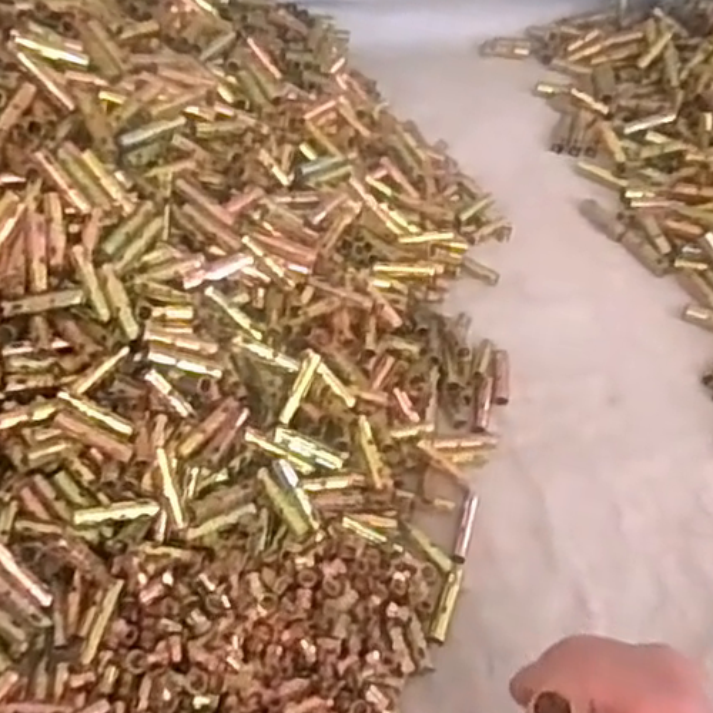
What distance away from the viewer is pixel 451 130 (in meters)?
0.718

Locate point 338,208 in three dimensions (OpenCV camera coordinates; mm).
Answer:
(-12, -90, 528)

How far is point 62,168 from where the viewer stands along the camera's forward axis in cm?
43.7

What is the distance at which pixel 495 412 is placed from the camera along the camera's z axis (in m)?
0.534

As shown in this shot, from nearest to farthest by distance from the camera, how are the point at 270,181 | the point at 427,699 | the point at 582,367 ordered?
the point at 427,699, the point at 270,181, the point at 582,367

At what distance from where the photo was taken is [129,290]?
0.433m

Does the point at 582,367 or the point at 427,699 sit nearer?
the point at 427,699

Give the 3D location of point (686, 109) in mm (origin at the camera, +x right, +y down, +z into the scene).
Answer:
(260, -199, 714)

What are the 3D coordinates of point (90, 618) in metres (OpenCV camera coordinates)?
(-0.123, 0.119, 0.409)

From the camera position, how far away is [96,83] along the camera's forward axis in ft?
1.544

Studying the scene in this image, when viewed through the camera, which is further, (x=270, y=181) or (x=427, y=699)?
(x=270, y=181)

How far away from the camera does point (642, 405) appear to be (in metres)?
0.557

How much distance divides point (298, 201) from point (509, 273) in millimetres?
177

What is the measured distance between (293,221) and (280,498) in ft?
0.513

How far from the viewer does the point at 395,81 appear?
0.752 meters

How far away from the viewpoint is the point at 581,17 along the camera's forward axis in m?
0.809

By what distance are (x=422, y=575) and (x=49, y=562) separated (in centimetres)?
18.0

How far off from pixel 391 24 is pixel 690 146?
0.361 m

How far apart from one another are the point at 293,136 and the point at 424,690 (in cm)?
33.5

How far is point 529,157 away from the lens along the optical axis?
70.5 cm

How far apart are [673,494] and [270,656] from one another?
248mm

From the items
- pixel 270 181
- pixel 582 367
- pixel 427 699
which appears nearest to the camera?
pixel 427 699
